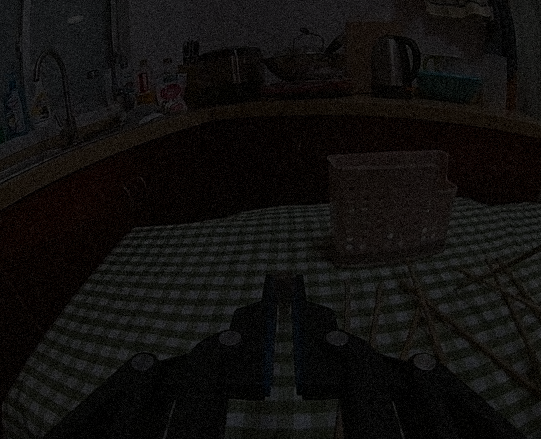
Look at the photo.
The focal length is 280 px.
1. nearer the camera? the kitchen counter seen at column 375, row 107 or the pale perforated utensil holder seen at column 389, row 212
pale perforated utensil holder
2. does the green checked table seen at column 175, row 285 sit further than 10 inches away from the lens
yes
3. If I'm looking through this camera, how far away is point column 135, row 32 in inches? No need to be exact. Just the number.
43
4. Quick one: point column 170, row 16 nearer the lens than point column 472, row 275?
no
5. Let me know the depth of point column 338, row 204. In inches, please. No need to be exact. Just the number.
14
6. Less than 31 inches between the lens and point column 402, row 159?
yes
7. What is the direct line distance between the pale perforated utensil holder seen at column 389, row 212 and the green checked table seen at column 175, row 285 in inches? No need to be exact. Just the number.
12
